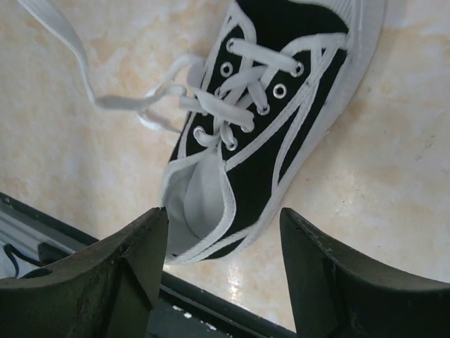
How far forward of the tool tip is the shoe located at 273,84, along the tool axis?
8.0 cm along the approach axis.
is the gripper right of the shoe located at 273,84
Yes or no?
No
